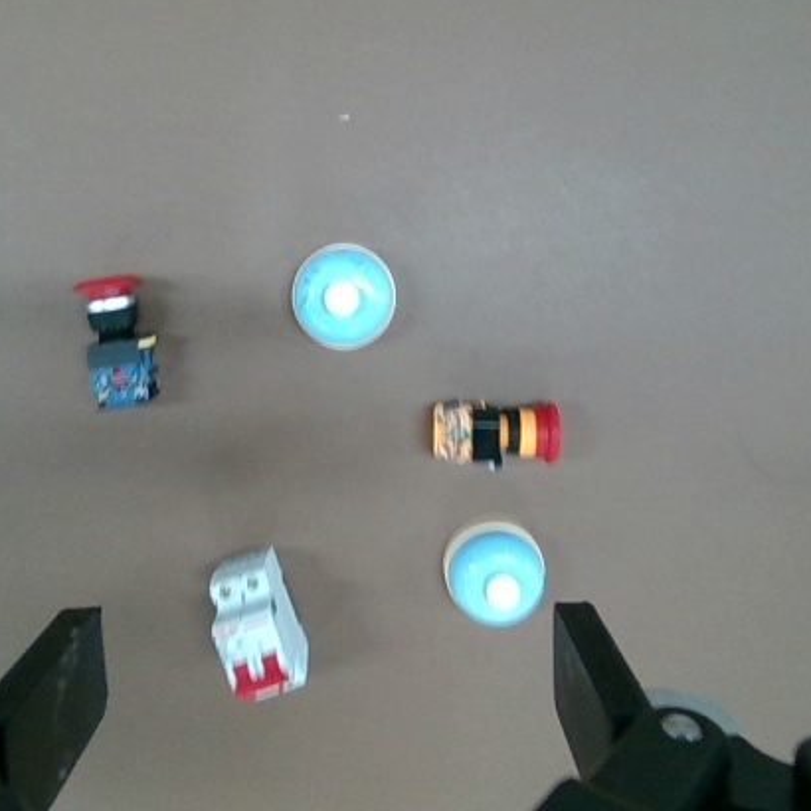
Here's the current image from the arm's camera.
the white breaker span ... 0.086 m.
